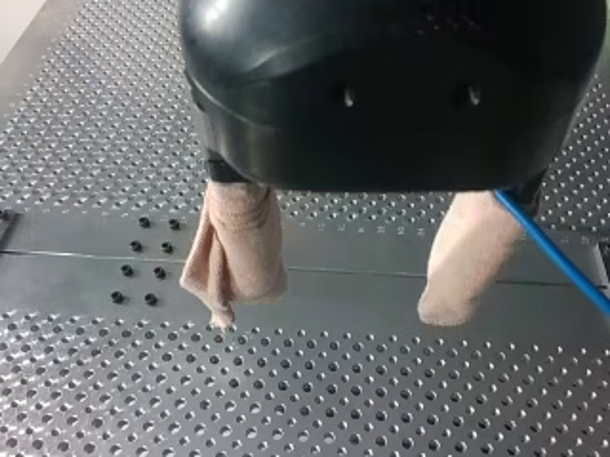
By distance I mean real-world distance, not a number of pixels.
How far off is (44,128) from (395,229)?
1.381 ft

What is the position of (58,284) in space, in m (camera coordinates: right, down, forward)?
(-0.226, 0.052, 0.540)

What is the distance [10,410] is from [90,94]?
40.5cm

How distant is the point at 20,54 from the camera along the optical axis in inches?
30.84

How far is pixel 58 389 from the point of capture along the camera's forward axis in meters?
0.473

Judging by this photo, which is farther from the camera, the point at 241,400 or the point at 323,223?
the point at 323,223

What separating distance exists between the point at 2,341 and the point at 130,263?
0.123m

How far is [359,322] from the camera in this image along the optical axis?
506mm

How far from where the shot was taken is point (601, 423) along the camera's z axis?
44.2cm

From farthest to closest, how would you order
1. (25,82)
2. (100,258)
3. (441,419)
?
(25,82) > (100,258) > (441,419)

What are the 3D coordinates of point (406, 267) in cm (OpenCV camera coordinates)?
(9.7, 3.7, 54.5)

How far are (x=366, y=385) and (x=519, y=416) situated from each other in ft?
0.400

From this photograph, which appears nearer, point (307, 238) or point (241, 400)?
point (241, 400)

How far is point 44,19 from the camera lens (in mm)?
837

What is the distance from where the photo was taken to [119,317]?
20.31 inches

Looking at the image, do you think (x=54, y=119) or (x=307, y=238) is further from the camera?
(x=54, y=119)

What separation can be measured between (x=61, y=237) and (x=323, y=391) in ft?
0.992

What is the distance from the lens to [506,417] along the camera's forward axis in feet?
1.466

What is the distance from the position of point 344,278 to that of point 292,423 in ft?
0.478

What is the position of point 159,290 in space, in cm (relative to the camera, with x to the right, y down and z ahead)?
(-13.3, 5.7, 53.3)

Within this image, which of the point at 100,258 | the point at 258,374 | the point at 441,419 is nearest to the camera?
the point at 441,419

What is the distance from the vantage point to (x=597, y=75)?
0.734 metres

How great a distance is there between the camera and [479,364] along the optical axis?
47.8 cm
